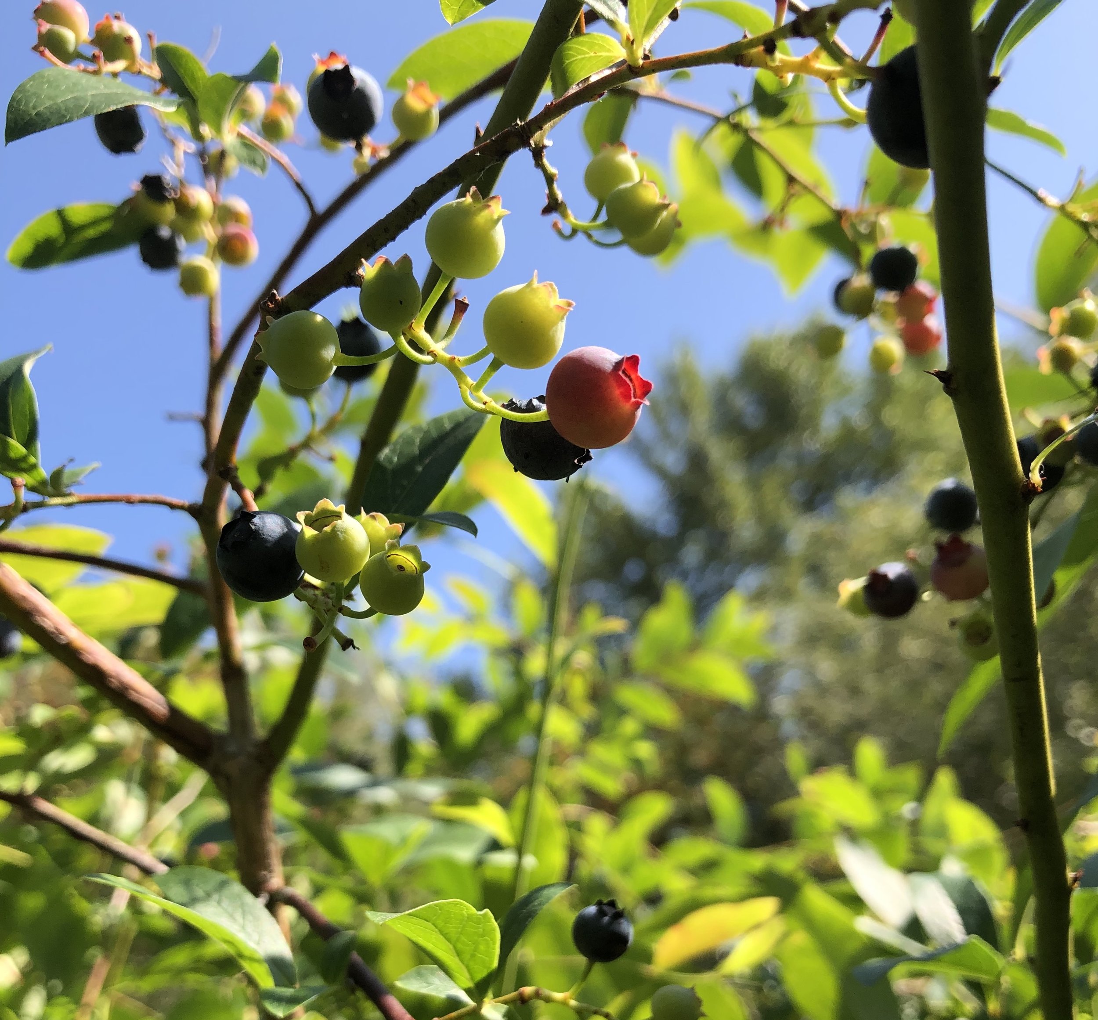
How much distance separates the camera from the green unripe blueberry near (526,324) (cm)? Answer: 13.7
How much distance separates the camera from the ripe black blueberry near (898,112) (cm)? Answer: 14.5
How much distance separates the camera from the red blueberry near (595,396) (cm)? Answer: 13.5
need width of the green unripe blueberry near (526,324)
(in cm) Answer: 1.0
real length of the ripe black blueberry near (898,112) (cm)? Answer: 1.4
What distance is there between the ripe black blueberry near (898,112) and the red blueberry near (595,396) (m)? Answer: 0.053
